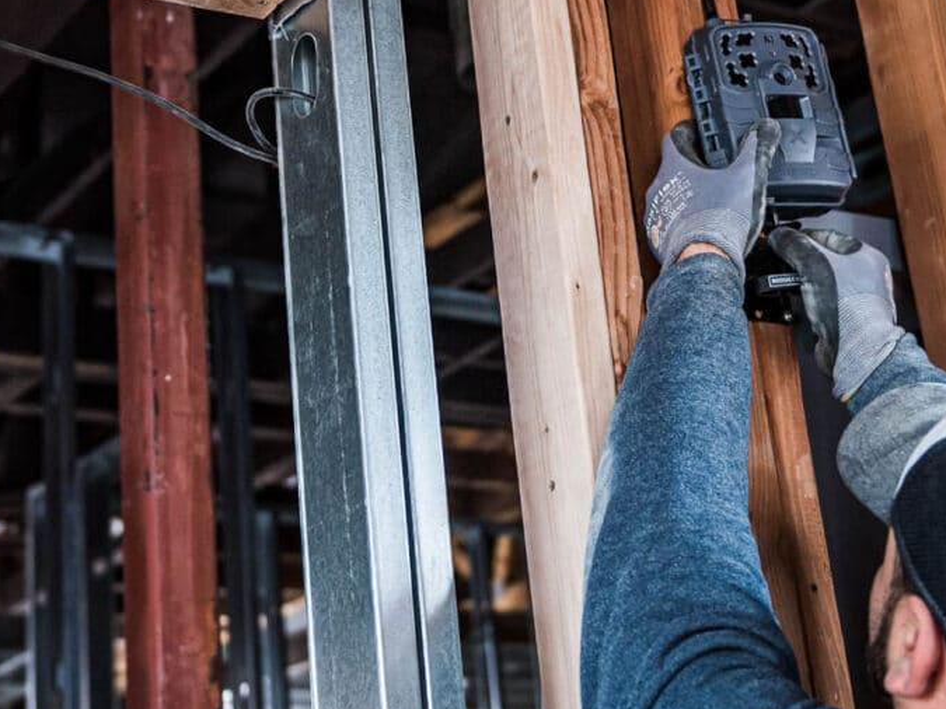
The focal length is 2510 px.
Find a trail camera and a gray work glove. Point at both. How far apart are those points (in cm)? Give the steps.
Trail camera: pixel (760, 86), depth ≈ 190.3 cm
Gray work glove: pixel (841, 301), depth ≈ 190.4 cm
Gap in the image plane ≈ 17.6 cm
Depth gap = 190.4 - 190.3 = 0.1 cm
Distance = √(gap in the image plane² + depth gap²) = √(17.6² + 0.1²) = 17.6 cm
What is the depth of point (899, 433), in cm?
184.4
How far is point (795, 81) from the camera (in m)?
1.914
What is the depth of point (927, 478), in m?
1.609
